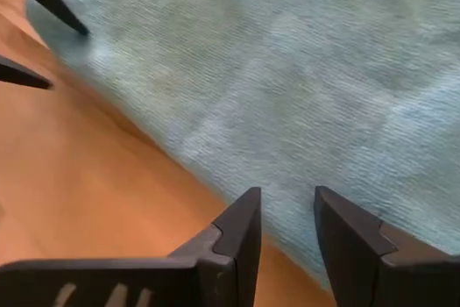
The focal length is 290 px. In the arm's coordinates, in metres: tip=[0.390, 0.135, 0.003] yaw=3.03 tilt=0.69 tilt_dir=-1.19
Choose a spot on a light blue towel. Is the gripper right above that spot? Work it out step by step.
Light blue towel: at (358, 92)
Where the gripper would land: (296, 199)
Gap right in the image ≈ 0.028 m
Gap up in the image ≈ 0.044 m
Image right, in the arm's axes = (cos(yaw), sin(yaw)) = (cos(3.03), sin(3.03)) = (-0.994, 0.111)
Image up, in the arm's axes = (-sin(yaw), cos(yaw)) = (-0.111, -0.994)
Move = gap right · image right + gap up · image up = 0.028 · (-0.994, 0.111) + 0.044 · (-0.111, -0.994) = (-0.033, -0.041) m
Goal = tip + move = (0.390, 0.135) + (-0.033, -0.041) = (0.357, 0.094) m
Distance to move = √((-0.033)² + (-0.041)²) = 0.053 m
Lined up (within 0.02 m)? 0.053 ≥ 0.02, so no
